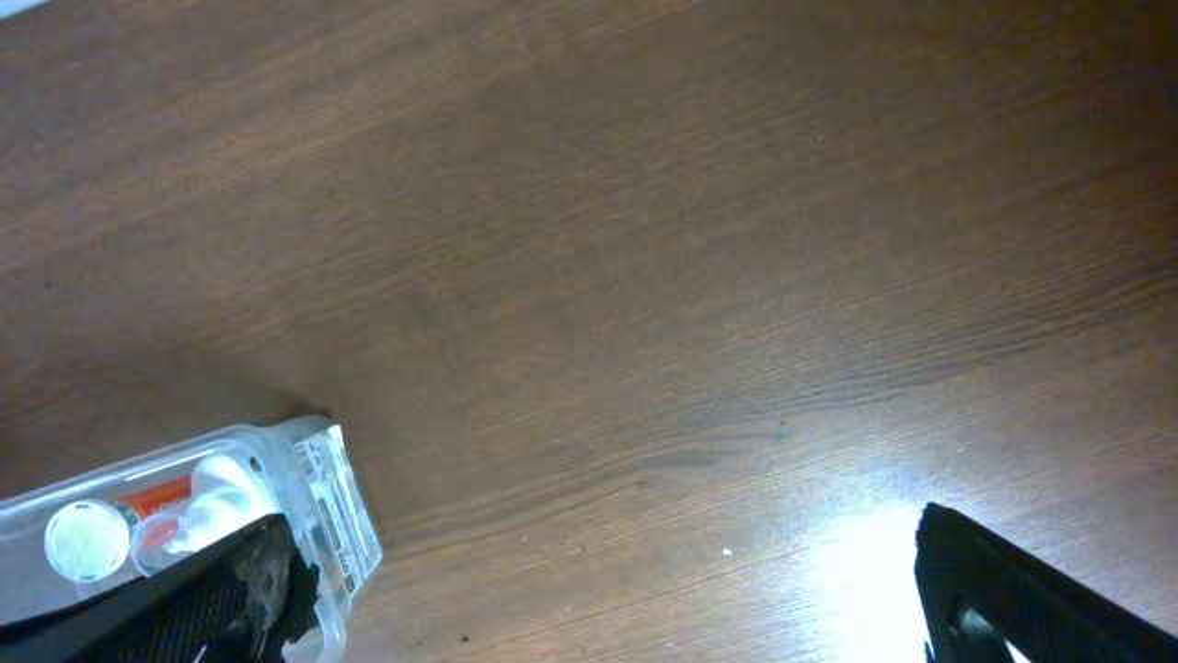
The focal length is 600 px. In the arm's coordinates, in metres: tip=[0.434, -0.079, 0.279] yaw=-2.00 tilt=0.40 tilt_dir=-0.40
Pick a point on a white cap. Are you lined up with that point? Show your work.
White cap: at (87, 533)
Where the gripper would land: (592, 370)
Gap right in the image ≈ -0.212 m
Gap up in the image ≈ -0.058 m
Image right, in the arm's axes = (cos(yaw), sin(yaw)) = (cos(-2.00), sin(-2.00)) = (-0.416, -0.909)
Image up, in the arm's axes = (-sin(yaw), cos(yaw)) = (0.909, -0.416)
Move = gap right · image right + gap up · image up = -0.212 · (-0.416, -0.909) + (-0.058) · (0.909, -0.416) = (0.035, 0.217) m
New position = tip + move = (0.434, -0.079) + (0.035, 0.217) = (0.469, 0.138) m
Length of the move = √(0.035² + 0.217²) = 0.220 m
Lined up (within 0.02 m)? 0.220 ≥ 0.02, so no
